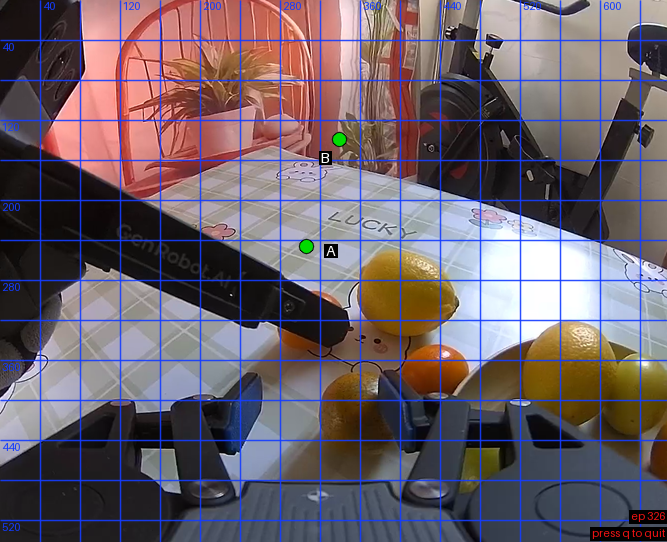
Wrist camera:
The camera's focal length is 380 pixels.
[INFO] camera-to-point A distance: 34.6 cm
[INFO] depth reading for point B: 90.1 cm
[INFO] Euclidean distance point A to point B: 63.4 cm
